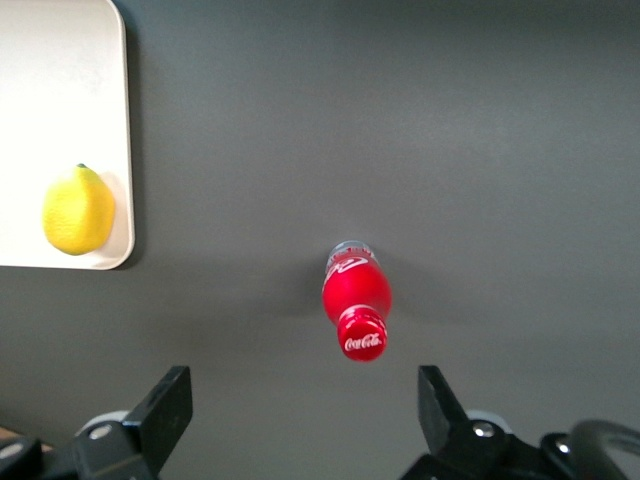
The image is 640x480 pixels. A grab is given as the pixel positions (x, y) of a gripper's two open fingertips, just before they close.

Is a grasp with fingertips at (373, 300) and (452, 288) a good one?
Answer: No

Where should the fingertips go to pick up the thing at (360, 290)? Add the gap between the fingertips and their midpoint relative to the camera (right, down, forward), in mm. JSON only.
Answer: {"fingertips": [[319, 317], [396, 302]], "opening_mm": 49, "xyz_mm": [20, 44, 242]}

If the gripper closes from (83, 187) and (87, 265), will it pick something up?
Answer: No

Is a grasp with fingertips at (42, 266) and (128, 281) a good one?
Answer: No

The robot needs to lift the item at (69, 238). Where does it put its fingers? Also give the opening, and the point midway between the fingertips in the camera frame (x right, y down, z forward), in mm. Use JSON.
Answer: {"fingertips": [[44, 191], [128, 200]], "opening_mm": 83, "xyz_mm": [-230, -43, 369]}

